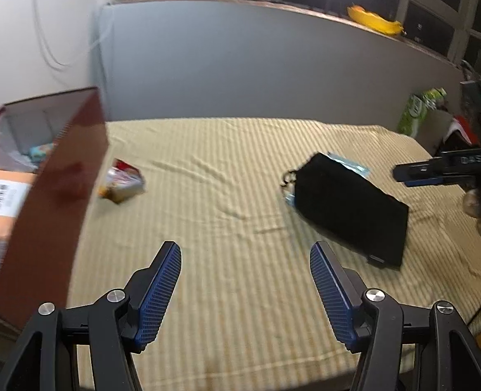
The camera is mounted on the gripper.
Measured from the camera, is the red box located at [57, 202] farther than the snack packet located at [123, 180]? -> no
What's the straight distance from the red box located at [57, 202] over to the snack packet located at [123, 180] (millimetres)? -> 97 mm
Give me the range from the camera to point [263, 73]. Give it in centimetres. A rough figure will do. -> 71 cm
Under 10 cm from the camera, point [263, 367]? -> no
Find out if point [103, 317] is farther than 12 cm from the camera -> no
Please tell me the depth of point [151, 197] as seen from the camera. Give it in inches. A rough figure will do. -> 11 in
